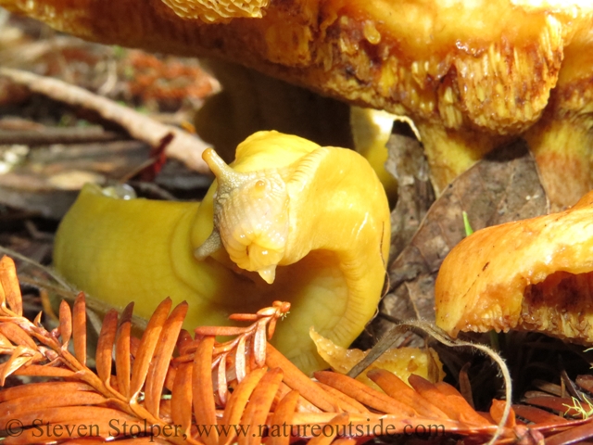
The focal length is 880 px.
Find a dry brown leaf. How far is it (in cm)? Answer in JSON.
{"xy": [446, 226], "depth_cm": 18.5}
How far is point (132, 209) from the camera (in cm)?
18.8
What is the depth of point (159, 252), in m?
0.176
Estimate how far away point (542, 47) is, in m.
0.166
